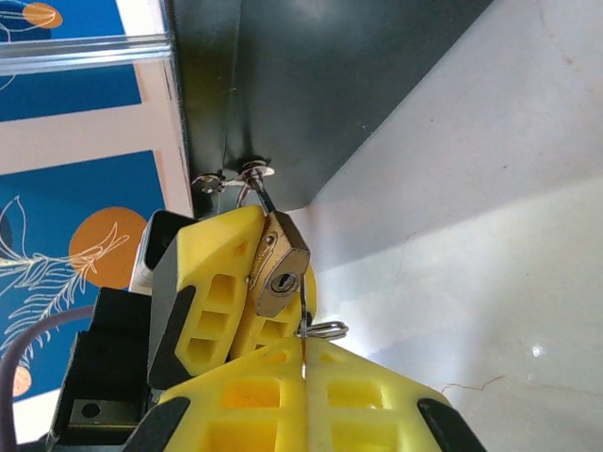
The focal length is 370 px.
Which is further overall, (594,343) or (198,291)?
(198,291)

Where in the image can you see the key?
(305, 331)

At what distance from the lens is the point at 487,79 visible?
109 mm

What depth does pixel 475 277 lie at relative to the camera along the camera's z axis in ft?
0.437

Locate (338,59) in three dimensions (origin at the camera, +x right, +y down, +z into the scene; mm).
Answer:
(11, -48, 107)

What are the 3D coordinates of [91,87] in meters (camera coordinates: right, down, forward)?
(-0.437, -0.292, 0.771)

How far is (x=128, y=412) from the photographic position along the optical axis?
142mm

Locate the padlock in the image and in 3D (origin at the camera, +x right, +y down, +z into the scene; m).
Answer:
(280,274), at (-0.006, 0.016, 0.122)

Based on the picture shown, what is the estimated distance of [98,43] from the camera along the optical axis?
773 mm

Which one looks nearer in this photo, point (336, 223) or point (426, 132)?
point (426, 132)

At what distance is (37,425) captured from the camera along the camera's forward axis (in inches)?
25.16

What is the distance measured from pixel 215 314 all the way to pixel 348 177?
0.116m

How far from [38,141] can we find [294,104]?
0.797 m

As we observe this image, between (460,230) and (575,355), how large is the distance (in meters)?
0.051

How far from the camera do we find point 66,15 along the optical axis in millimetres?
705

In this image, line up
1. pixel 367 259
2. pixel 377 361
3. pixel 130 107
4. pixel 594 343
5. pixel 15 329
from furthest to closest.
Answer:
pixel 130 107
pixel 15 329
pixel 377 361
pixel 367 259
pixel 594 343

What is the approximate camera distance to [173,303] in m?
0.125

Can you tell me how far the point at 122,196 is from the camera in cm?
73.9
